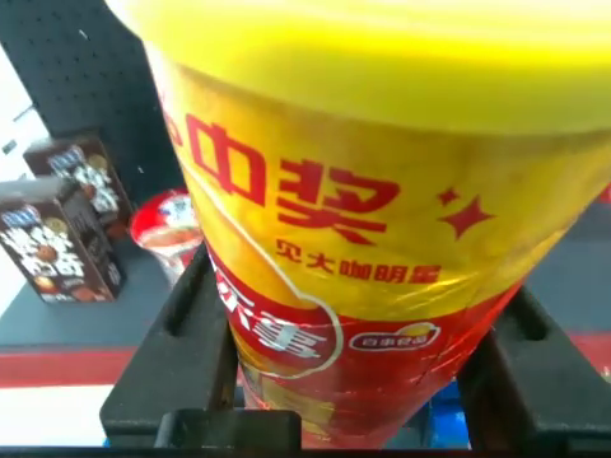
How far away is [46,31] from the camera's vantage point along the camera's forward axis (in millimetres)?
497

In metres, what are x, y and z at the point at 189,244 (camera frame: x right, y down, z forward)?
(-0.107, 0.015, 0.390)

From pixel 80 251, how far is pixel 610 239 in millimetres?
586

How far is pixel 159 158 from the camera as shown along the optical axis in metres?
0.603

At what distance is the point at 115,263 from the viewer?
49.5 cm

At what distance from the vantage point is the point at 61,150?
467mm

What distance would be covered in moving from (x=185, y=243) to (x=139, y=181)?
10.82 inches

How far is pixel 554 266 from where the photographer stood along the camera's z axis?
472 millimetres

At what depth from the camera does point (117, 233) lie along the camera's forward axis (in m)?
0.543

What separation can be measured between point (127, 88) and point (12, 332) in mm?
314

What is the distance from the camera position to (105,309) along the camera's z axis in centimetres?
47.2

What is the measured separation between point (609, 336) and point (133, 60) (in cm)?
59.2

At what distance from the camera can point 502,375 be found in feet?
0.253

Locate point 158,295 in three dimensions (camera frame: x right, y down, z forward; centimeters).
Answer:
(-16.7, 7.6, 48.1)

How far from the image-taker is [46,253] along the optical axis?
1.403ft

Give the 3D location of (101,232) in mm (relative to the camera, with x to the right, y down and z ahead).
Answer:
(-225, 4, 470)

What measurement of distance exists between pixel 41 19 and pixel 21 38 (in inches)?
1.50

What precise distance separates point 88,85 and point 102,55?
47 mm
